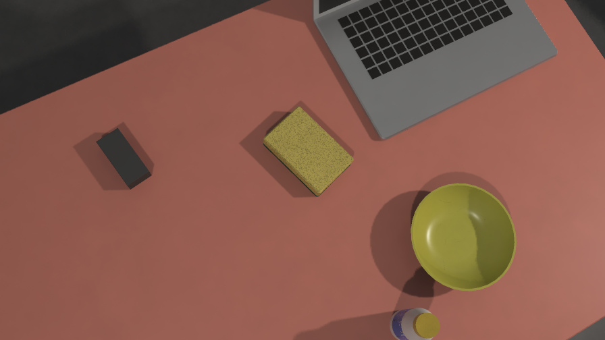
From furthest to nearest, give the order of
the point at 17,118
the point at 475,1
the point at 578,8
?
the point at 578,8, the point at 475,1, the point at 17,118

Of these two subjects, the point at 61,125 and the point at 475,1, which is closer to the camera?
the point at 61,125

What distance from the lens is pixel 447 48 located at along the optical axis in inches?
36.22

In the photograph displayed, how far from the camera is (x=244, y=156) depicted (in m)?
0.858

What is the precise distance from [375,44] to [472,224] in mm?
310

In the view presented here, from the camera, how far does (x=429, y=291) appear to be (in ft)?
2.730

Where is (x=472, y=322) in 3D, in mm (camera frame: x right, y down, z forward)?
(238, 215, 826)

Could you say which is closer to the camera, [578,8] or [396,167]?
[396,167]

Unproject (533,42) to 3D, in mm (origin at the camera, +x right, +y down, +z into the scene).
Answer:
(367, -204, 937)

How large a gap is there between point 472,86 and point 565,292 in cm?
33.3

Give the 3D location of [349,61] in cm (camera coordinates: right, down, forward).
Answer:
(7.2, -16.7, 89.9)

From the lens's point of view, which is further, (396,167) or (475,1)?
(475,1)

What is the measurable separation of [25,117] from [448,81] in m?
0.627

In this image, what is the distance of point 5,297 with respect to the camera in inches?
30.64

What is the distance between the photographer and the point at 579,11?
193.3 cm

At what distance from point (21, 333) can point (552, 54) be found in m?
0.877

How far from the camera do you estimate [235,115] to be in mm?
872

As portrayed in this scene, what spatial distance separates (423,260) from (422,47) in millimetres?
331

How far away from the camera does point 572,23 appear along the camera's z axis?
0.966 m

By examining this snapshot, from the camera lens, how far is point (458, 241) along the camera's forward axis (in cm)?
85.0

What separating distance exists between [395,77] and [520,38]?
0.220 metres

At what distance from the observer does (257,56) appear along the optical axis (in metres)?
0.900

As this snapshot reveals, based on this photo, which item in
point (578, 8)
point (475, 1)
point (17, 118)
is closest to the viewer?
point (17, 118)
